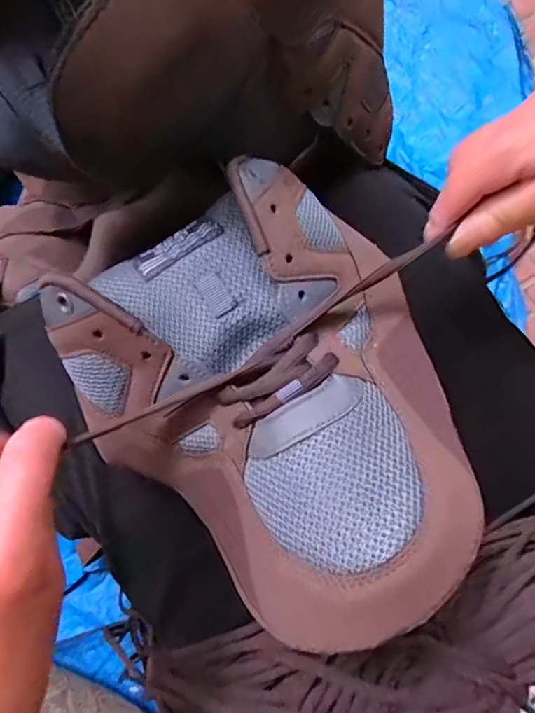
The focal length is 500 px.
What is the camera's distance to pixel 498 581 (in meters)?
0.269

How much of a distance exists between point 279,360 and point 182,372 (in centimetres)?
4.0

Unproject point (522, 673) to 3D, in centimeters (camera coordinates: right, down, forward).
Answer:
(12.9, 16.1, 25.3)

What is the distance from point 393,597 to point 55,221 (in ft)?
1.248

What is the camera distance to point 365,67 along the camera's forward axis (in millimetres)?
266

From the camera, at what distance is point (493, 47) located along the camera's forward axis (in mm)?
768

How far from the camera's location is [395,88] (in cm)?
79.0

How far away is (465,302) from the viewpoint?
1.106ft

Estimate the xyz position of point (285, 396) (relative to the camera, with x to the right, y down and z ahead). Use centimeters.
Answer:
(0.7, 1.5, 19.0)

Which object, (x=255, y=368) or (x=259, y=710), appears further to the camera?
(x=259, y=710)

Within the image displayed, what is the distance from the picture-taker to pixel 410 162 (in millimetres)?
772

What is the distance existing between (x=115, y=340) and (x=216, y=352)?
41mm

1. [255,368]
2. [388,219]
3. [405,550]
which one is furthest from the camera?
[388,219]

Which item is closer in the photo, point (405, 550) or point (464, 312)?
point (405, 550)

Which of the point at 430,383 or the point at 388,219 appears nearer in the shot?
the point at 430,383

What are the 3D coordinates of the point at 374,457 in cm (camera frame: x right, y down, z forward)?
(3.9, 3.7, 18.2)

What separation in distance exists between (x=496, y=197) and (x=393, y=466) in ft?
0.418

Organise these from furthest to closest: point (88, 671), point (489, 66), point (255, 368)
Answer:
1. point (489, 66)
2. point (88, 671)
3. point (255, 368)

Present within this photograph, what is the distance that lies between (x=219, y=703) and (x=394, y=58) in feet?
2.899

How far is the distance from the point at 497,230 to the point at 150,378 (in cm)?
16.6

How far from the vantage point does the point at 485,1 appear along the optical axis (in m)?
0.786

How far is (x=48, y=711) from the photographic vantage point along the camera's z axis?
0.531 metres

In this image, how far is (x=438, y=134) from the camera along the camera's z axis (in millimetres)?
771
